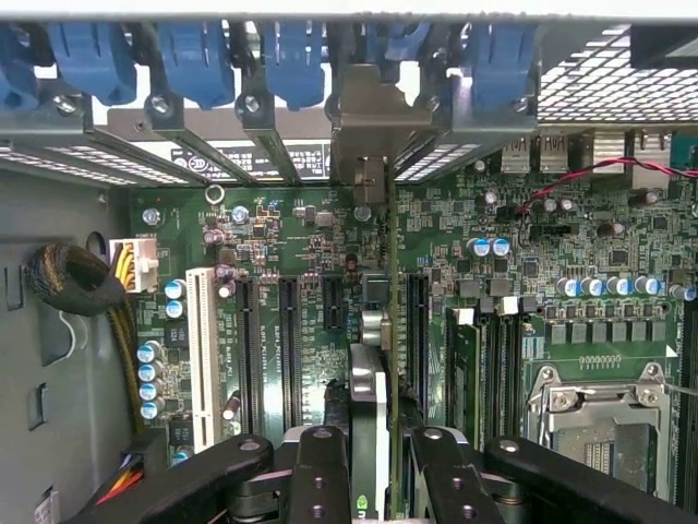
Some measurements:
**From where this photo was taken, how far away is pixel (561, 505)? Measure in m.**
0.086 m

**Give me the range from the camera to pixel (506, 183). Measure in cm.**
20.5 cm

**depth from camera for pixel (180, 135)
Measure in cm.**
10.3 cm

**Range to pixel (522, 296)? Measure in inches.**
7.8 in

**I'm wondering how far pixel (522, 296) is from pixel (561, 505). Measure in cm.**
12.3 cm

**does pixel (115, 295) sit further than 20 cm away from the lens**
No

